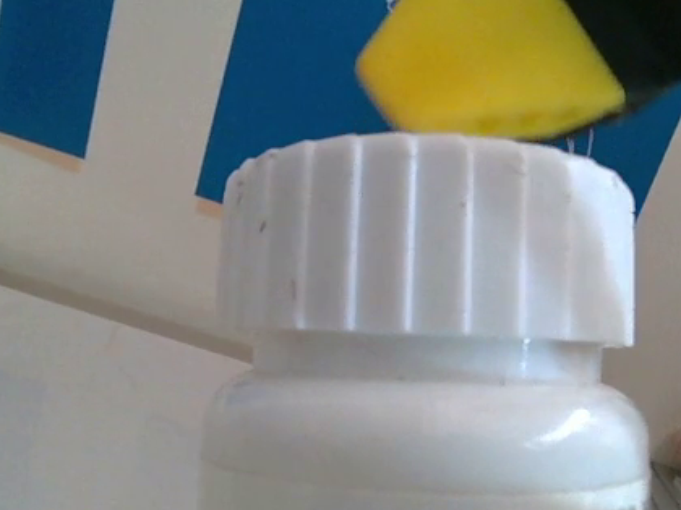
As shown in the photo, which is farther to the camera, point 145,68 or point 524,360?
point 145,68

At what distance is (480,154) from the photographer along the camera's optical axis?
0.05 meters

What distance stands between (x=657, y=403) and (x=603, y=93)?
602mm

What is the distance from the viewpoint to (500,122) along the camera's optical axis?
13.1 centimetres

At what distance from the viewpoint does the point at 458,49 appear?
0.433 ft

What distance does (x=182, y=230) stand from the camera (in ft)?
2.16

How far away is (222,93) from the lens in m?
0.63

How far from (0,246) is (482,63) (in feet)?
2.17

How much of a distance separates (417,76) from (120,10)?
0.57 metres

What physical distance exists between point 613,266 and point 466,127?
0.247ft

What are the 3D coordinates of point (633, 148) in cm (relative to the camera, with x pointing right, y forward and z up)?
(27.7, 58.9, 10.2)

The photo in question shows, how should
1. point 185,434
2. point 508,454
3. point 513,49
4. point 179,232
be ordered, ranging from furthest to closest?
point 179,232, point 185,434, point 513,49, point 508,454

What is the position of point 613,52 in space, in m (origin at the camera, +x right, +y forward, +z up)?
(0.064, 0.146, 0.047)

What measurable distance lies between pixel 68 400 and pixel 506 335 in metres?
0.48

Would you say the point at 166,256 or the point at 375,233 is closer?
the point at 375,233

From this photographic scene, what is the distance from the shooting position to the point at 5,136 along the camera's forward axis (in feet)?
2.16

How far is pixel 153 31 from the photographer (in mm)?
623

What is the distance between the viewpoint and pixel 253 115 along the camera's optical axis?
0.63 metres

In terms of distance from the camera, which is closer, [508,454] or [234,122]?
[508,454]

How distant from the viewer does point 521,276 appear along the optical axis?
0.05 meters

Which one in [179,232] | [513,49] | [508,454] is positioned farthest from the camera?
[179,232]

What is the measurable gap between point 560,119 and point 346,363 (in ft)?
0.34

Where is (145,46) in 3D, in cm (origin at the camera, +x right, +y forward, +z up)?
(-18.1, 62.6, 19.4)
